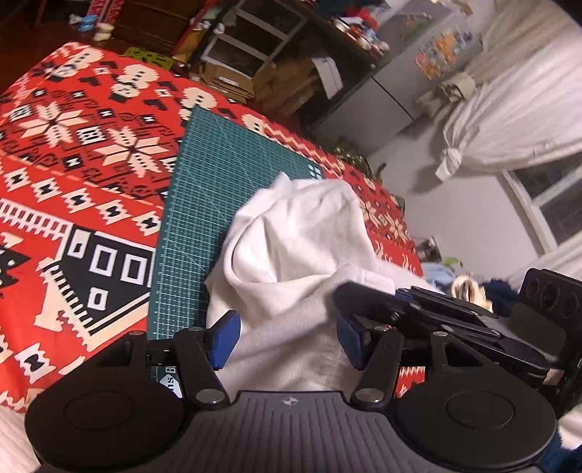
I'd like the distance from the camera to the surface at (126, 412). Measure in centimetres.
4.9
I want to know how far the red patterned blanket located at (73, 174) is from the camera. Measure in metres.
0.212
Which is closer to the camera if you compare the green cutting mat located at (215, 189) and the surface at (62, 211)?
surface at (62, 211)
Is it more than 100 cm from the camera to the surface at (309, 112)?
Yes
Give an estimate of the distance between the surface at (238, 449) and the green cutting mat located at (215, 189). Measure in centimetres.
32.5
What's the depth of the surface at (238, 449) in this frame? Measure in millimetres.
45
